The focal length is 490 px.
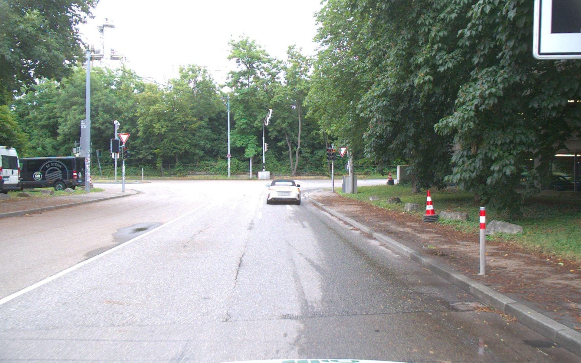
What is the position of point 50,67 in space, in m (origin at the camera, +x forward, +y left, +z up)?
(21.65, 10.86, 4.68)

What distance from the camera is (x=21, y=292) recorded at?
21.3ft

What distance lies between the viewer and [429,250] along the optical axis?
967 cm

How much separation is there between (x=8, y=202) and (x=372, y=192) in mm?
20434

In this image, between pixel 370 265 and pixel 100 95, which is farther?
pixel 100 95

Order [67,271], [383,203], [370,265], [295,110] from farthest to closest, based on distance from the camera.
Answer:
1. [295,110]
2. [383,203]
3. [370,265]
4. [67,271]

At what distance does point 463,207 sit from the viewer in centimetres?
1738

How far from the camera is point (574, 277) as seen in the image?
688 centimetres

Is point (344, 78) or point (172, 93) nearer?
point (344, 78)

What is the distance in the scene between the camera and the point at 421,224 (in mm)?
14351

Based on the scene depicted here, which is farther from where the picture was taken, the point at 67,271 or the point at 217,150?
the point at 217,150

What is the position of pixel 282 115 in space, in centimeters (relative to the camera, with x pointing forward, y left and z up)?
(6056, 161, 745)

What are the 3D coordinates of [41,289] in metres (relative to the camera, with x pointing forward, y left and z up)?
(6.65, 3.46, -1.43)

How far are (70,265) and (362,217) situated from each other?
10.8 m

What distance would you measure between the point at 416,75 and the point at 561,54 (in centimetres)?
765

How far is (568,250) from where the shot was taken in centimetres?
868

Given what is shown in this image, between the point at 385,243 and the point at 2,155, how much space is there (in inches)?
840

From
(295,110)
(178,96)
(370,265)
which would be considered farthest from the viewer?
(295,110)

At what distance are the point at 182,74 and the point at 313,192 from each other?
1186 inches

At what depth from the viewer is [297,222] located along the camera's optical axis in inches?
658

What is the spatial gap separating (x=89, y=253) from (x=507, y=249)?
8.33 metres

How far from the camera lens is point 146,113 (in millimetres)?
57923

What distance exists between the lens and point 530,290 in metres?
6.13
